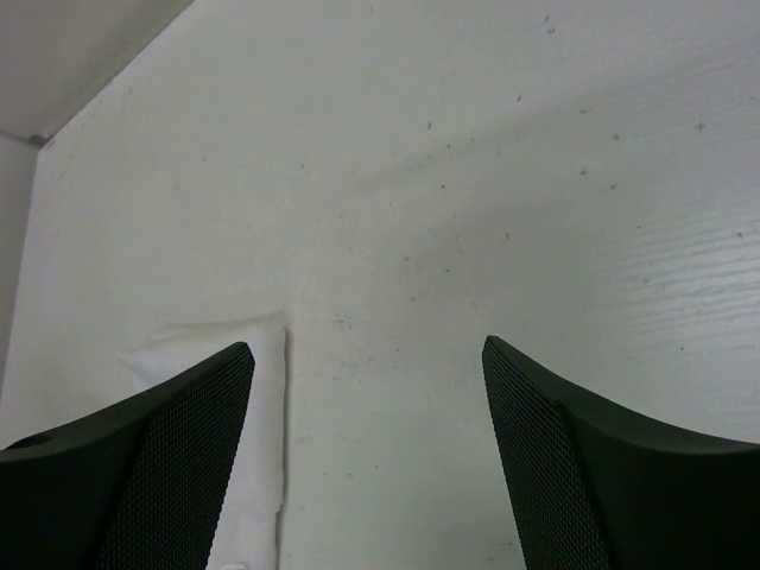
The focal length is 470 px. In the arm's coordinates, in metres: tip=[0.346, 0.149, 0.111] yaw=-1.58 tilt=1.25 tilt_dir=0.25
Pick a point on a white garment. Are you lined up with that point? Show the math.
White garment: pixel (246, 537)
Where the gripper would land if it went straight down: (492, 372)
Gap right in the image ~ -0.173 m
Gap up in the image ~ -0.091 m
Image right, in the arm's axes = (cos(yaw), sin(yaw)) = (cos(-1.58), sin(-1.58)) = (-0.009, -1.000)
Image up, in the arm's axes = (-sin(yaw), cos(yaw)) = (1.000, -0.009)
Move = gap right * image right + gap up * image up = -0.173 * (-0.009, -1.000) + (-0.091) * (1.000, -0.009) = (-0.089, 0.174) m
Goal = tip + move = (0.346, 0.149) + (-0.089, 0.174) = (0.257, 0.323) m
Distance to move = sqrt((-0.089)**2 + 0.174**2) = 0.195 m
Lined up (within 0.02 m)? 0.195 >= 0.02, so no
